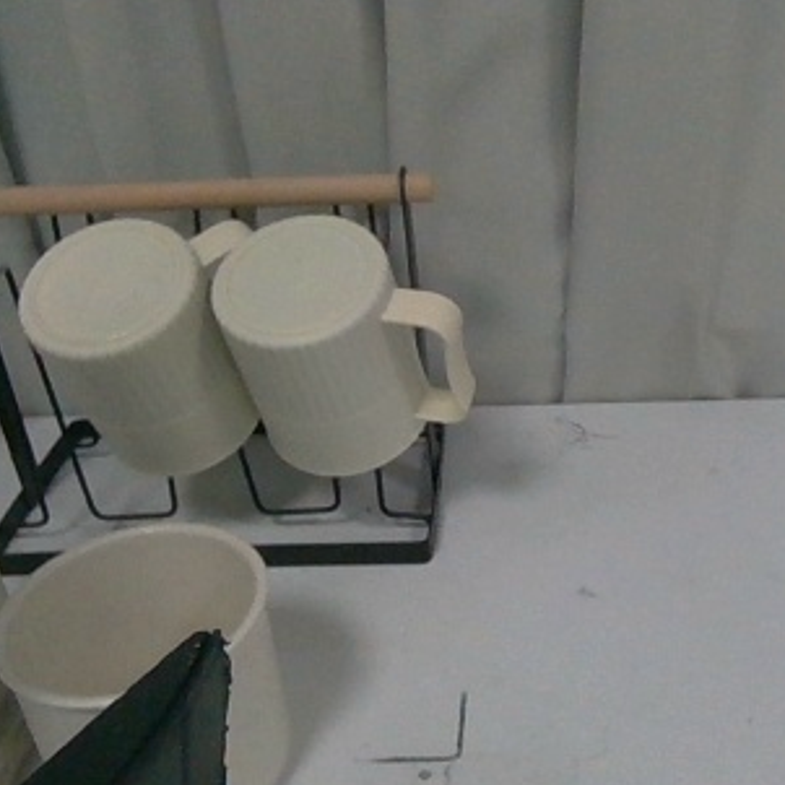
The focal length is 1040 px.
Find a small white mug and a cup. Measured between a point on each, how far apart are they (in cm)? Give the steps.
Small white mug: pixel (115, 315), depth: about 42.0 cm
Cup: pixel (318, 321), depth: about 41.9 cm
Difference across the image: about 8.3 cm
Depth difference = 42.0 - 41.9 = 0.1 cm
Distance = sqrt(difference across the image^2 + depth difference^2) = sqrt(8.3^2 + 0.1^2) = 8.3 cm
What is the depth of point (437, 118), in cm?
51.6
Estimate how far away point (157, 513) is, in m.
0.543
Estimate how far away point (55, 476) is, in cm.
55.7
